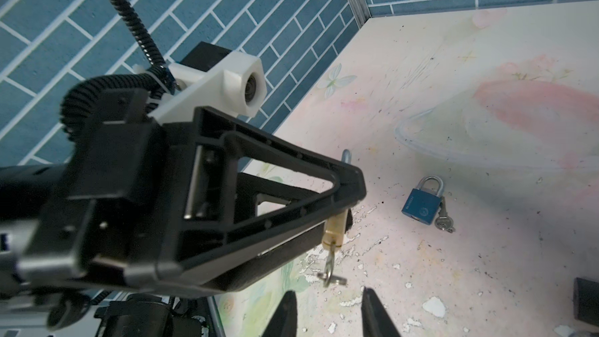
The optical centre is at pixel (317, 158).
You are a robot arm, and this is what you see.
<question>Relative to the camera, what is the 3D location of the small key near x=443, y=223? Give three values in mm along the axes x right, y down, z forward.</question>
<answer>(145, 59, 278)</answer>
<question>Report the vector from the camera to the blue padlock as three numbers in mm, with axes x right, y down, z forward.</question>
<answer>(122, 43, 289)</answer>
